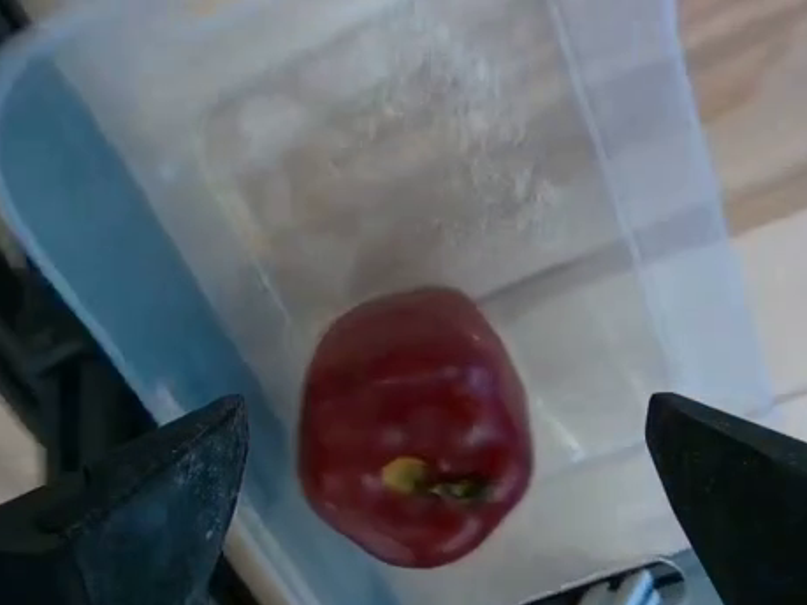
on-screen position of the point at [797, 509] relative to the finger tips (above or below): Below.
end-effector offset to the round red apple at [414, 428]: 1 cm to the left, 1 cm down and 2 cm forward.
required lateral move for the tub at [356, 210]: Left.
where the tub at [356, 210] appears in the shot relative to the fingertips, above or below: Above.
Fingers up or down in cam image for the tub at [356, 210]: Up.
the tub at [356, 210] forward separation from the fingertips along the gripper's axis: 10 cm.
